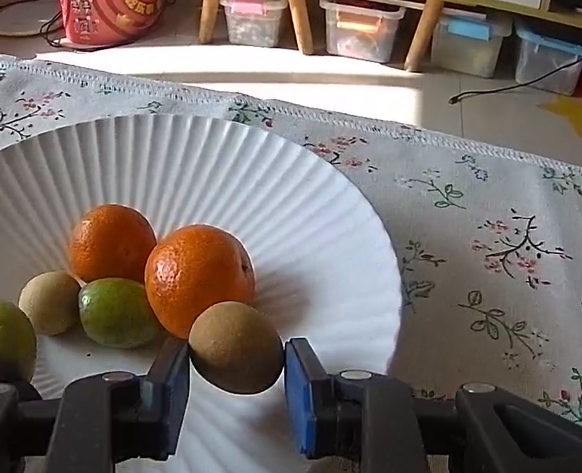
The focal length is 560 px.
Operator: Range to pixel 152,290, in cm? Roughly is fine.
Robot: 20 cm.
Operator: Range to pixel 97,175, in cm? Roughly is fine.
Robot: 26 cm.
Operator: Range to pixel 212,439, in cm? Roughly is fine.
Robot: 17 cm.
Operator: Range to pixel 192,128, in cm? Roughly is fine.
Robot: 27 cm.
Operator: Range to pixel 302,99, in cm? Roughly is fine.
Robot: 103 cm.
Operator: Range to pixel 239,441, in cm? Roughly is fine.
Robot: 16 cm.
